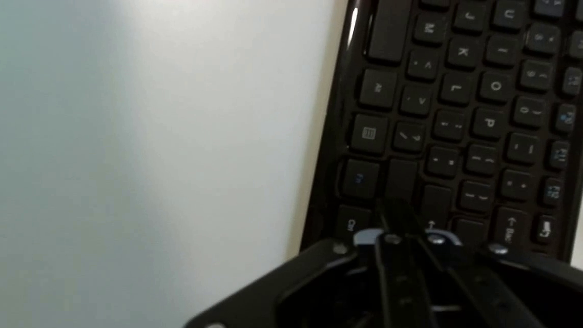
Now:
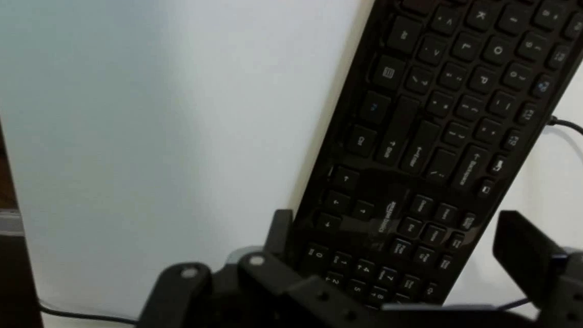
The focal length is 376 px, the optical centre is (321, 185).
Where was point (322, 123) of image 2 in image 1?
[299, 214]
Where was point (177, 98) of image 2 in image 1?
[110, 210]
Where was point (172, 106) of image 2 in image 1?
[105, 220]
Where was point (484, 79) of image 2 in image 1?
[490, 122]
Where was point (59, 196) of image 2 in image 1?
out of view
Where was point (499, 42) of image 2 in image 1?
[495, 76]
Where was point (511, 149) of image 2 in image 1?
[555, 205]
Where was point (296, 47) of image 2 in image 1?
[254, 127]
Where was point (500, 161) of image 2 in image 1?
[546, 223]
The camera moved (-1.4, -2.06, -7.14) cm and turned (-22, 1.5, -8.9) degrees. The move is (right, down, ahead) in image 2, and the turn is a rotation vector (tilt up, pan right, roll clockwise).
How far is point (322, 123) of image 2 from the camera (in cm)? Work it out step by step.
Same point in image 1: (299, 214)
Lens distortion: small
With the camera's turn undone = (299, 214) rotated by (22, -1.5, 8.9) degrees = (295, 61)
Shift in y = 61 - 123 = -62 px
Pixels from centre = 61 - 185 = -124 px
Depth = (focal length · move down - pixels from centre · move ahead) / shift = (376 · (-2.06) - (-124) · (-7.14)) / (-62) = (-774.56 - 885.36) / (-62) = -1659.92 / (-62) = 26.8 cm
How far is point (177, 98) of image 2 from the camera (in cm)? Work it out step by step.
Same point in image 1: (110, 210)
Lens distortion: small
With the camera's turn undone = (110, 210) rotated by (22, -1.5, 8.9) degrees = (92, 23)
Shift in x = 92 - 177 = -85 px
Pixels from centre = 92 - 321 = -229 px
Depth = (focal length · move right - pixels from centre · move ahead) / shift = (376 · (-1.4) - (-229) · (-7.14)) / (-85) = (-526.4 - 1635.06) / (-85) = -2161.46 / (-85) = 25.4 cm
